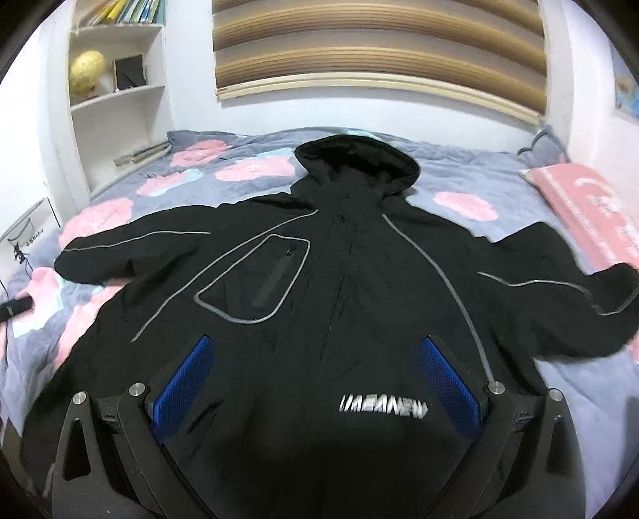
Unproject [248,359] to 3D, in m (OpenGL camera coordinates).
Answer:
(-0.067, -0.092, -0.213)

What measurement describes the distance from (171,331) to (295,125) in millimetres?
940

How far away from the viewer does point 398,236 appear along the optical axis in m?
0.37

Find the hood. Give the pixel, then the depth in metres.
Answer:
(355, 159), 0.535 metres

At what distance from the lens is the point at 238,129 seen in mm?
949

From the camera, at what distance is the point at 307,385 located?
0.635 feet

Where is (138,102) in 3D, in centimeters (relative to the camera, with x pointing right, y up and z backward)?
(-93.0, 83.4, -79.0)

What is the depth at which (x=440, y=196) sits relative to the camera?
518 mm

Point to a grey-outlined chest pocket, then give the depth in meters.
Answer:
(260, 279), 0.304 meters

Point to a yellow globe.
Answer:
(86, 72)

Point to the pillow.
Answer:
(590, 215)

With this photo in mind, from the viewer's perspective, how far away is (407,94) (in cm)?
71.8

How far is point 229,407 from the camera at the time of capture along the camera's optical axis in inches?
6.81

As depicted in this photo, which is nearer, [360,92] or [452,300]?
[452,300]

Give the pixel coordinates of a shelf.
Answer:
[116,95]

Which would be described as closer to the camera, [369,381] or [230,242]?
[369,381]

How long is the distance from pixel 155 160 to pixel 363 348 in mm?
1202

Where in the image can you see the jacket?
[340, 279]

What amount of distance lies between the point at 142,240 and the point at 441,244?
1.629 feet

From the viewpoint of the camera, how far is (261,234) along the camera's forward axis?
1.242 feet

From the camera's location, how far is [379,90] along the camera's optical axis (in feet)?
2.42

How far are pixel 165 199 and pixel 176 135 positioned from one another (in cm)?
67.7

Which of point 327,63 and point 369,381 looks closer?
point 369,381
